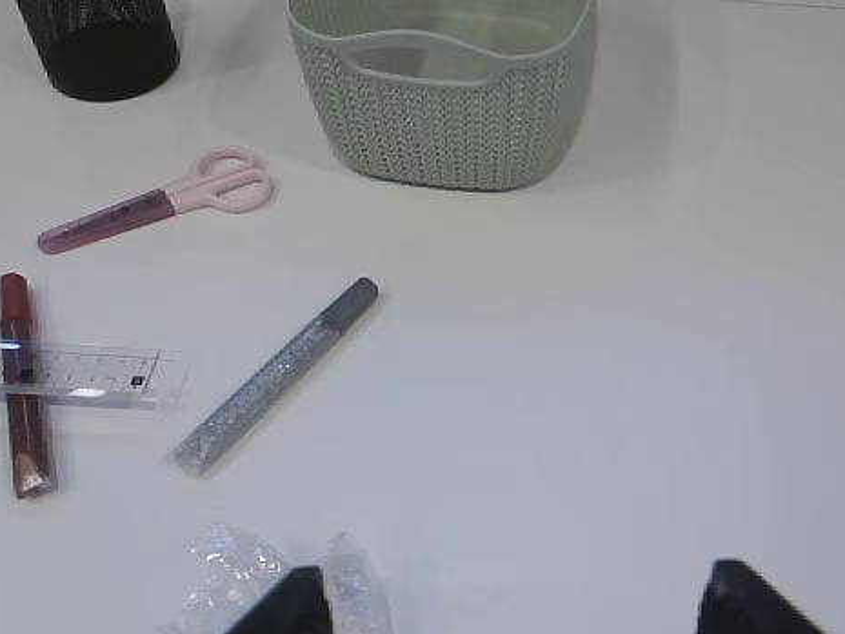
Right now, the plastic sheet at 362,618 is 240 millimetres from the gripper tips.
Relative to the gripper, the basket at 440,80 is on the left.
The forward distance from the fingertips along the tool axis to the basket at 440,80 is 361 millimetres.
